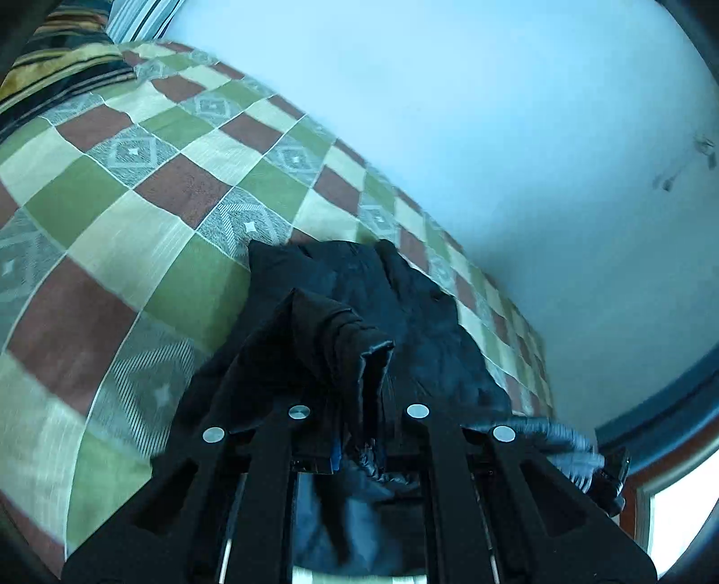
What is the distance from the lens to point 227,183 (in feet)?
1.04

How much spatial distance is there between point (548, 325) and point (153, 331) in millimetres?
1405

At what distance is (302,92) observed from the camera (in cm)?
57.1

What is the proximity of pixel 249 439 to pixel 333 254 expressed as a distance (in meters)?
0.29

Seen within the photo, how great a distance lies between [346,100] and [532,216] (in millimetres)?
659

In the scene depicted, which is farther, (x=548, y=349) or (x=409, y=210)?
(x=548, y=349)

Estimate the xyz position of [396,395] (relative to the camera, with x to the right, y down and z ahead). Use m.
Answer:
(0.012, 0.035, 0.089)

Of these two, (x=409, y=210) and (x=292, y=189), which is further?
(x=409, y=210)

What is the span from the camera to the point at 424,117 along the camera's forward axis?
602 mm

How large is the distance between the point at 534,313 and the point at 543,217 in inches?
18.89

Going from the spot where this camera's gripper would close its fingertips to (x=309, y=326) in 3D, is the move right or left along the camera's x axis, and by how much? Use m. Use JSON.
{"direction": "left", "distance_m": 0.020}

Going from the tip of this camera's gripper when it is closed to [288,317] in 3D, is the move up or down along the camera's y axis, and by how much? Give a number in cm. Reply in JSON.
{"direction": "up", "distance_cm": 2.3}

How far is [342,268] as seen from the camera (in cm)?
34.3

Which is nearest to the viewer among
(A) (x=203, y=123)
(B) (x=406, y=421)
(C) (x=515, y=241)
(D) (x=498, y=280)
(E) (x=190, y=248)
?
(B) (x=406, y=421)

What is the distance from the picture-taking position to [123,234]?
189 mm

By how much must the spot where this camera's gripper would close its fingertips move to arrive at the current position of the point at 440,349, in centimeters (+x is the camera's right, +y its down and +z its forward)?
(13.0, 6.0, 29.8)

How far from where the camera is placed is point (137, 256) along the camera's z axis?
0.19m

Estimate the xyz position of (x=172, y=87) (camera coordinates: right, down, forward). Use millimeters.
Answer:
(-345, -374, 318)

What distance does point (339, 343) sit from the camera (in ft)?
0.31

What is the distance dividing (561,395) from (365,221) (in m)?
1.08

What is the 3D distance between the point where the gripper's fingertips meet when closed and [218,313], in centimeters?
16.6

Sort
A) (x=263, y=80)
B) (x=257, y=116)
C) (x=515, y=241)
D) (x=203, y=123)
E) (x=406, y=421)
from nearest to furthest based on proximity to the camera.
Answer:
(x=406, y=421) → (x=203, y=123) → (x=257, y=116) → (x=263, y=80) → (x=515, y=241)

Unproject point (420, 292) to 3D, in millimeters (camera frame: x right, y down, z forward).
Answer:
(102, 3, 460)

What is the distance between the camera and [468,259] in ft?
2.67

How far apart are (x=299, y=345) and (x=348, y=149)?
638 millimetres

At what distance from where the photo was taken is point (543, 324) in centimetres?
108.8
